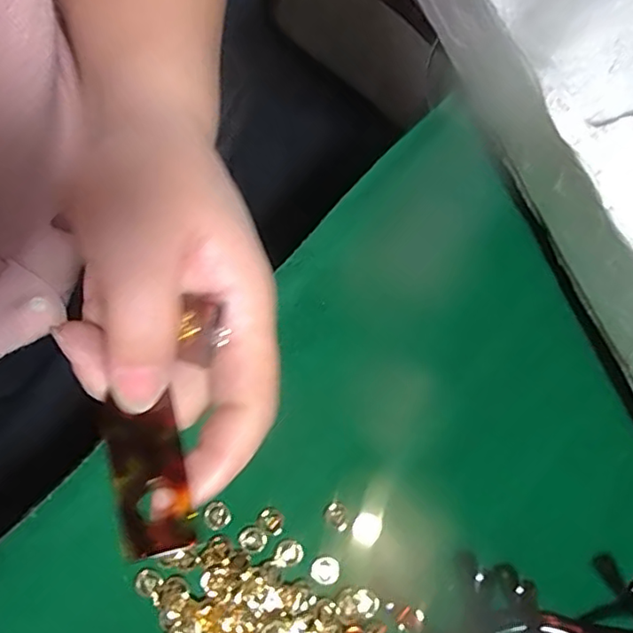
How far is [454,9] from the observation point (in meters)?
0.29

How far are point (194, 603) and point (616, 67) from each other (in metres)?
0.35

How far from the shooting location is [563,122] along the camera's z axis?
0.25 m

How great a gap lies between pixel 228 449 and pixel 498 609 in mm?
177

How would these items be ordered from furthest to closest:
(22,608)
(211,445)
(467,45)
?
1. (467,45)
2. (22,608)
3. (211,445)

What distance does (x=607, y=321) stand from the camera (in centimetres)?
27.8

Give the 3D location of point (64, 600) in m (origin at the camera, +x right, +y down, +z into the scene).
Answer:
(-0.115, 0.130, 0.263)

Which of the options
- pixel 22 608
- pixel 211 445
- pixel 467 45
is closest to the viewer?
pixel 211 445

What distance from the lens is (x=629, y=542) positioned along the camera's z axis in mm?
278

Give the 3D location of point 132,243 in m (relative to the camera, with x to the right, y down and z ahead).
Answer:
(-0.051, -0.020, 0.158)

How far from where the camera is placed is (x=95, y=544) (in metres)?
0.27

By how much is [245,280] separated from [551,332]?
7.42 inches

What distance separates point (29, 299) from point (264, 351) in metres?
0.20

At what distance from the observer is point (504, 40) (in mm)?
269

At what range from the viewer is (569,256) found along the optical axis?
0.941 ft

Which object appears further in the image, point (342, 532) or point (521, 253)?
point (521, 253)

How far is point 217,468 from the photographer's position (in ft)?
0.55

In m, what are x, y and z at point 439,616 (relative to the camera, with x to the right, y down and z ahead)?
(0.057, 0.139, 0.266)

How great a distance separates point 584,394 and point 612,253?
7.6cm

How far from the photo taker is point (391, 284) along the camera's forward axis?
0.996 feet

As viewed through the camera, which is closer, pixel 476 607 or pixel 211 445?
pixel 211 445

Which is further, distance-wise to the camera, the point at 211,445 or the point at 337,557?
the point at 337,557

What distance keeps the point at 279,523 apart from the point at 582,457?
6.00 inches
